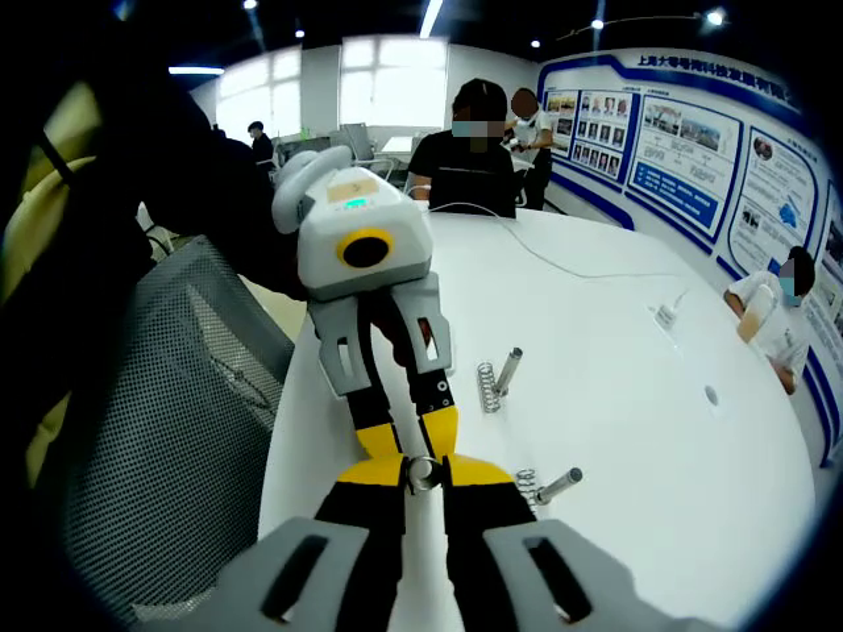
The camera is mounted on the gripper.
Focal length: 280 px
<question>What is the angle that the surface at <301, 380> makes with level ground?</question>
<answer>0°.</answer>
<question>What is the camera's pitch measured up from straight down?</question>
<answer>50°.</answer>
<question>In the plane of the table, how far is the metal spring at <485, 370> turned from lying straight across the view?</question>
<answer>90°.</answer>
